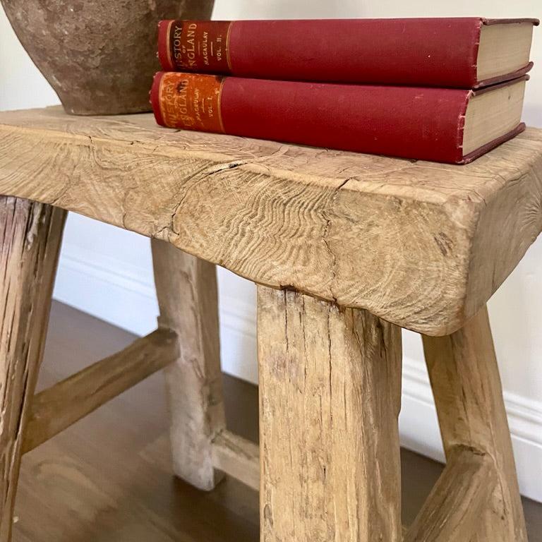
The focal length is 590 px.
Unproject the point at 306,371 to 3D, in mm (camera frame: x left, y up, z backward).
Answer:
(-26, -74, -431)

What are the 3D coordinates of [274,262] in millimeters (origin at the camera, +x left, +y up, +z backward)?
(-3, 6, -413)

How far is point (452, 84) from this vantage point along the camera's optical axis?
406 millimetres

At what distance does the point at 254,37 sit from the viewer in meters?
0.48

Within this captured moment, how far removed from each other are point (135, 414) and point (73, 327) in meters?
0.43

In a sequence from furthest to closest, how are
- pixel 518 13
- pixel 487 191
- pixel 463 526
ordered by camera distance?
pixel 518 13, pixel 463 526, pixel 487 191

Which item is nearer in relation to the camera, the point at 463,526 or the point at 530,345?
the point at 463,526

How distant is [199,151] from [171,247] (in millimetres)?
415

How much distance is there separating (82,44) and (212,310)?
1.43ft

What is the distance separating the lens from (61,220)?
0.67 metres

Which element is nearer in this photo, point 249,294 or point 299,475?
point 299,475

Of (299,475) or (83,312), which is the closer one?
(299,475)

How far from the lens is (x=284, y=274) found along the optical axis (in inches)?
16.2

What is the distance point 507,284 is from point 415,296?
58cm

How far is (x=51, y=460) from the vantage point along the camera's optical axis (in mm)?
1065

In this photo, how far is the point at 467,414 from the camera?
0.68 meters

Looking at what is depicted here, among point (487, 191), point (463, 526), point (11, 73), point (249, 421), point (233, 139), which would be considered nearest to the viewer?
point (487, 191)

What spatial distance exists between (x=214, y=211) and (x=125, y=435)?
2.67 feet

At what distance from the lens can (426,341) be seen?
668 mm

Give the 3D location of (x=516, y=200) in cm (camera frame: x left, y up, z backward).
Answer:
(-17, 5, -41)

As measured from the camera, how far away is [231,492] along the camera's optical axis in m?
0.99

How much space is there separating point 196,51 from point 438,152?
0.24 m

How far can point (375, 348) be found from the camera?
43cm
